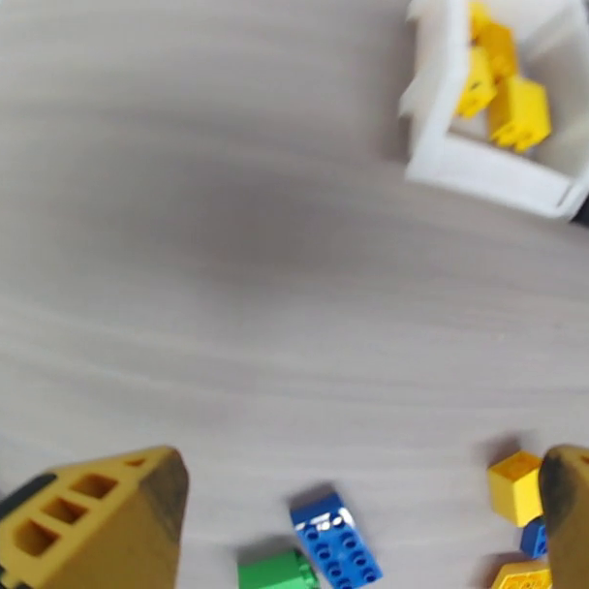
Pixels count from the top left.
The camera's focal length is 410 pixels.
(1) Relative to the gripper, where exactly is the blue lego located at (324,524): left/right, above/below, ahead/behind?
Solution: left: 1.8 cm; down: 12.1 cm; forward: 5.1 cm
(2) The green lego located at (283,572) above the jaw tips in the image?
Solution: no
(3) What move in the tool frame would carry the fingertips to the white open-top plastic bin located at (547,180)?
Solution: right: 11.7 cm; up: 3.7 cm; forward: 16.6 cm
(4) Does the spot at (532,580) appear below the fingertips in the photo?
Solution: yes
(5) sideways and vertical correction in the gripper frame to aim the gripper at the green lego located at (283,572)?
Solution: left: 4.1 cm; down: 14.2 cm
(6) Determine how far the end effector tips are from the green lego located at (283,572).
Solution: roughly 15.1 cm
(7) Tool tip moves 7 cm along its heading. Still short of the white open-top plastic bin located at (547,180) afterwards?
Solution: yes
